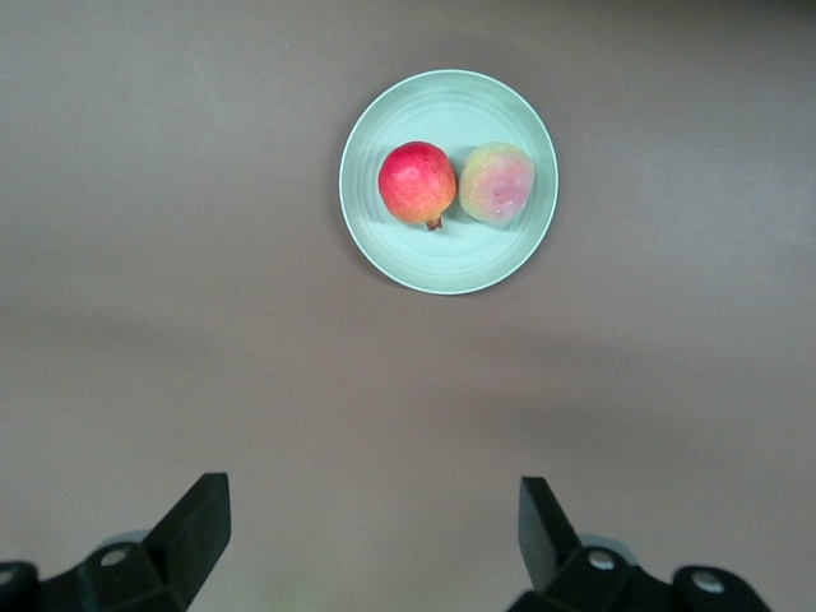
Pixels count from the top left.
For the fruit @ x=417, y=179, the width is eight centimetres.
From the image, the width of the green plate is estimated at twenty-three centimetres.
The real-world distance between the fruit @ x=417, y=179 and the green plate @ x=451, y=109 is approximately eleven centimetres.
